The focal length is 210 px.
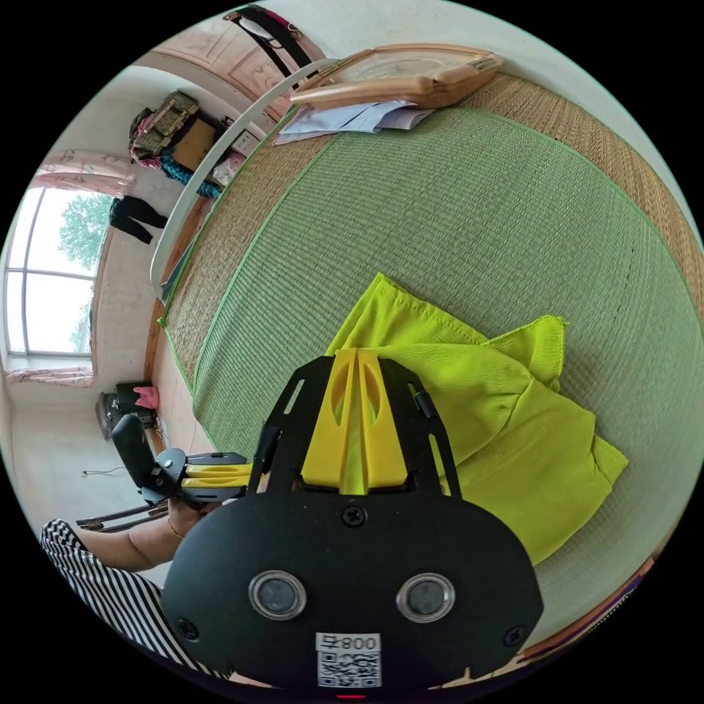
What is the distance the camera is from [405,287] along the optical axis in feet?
0.899

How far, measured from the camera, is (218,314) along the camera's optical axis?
46.4 centimetres

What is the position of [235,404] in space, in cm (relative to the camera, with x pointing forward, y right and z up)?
(42.6, -26.2, -10.2)

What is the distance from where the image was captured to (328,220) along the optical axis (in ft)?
1.082

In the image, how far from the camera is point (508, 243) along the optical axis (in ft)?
0.678

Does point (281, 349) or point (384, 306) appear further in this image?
point (281, 349)

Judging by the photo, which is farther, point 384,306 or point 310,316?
point 310,316

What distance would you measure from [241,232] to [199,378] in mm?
424

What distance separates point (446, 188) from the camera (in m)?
0.238

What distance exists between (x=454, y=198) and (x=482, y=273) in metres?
0.134

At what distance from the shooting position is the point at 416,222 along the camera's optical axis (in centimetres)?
26.3

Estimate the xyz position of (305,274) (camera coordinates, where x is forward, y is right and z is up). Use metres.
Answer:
(0.348, -0.079, 0.154)

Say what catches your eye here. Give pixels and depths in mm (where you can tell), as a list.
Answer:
- yellow green short sleeve (499, 433)
- woven straw mat (469, 220): 228 mm

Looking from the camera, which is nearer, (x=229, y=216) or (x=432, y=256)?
(x=432, y=256)

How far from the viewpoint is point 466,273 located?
23.7 centimetres

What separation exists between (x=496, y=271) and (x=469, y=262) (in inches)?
1.51

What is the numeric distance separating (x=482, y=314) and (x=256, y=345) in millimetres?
402

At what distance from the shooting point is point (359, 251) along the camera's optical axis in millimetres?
304
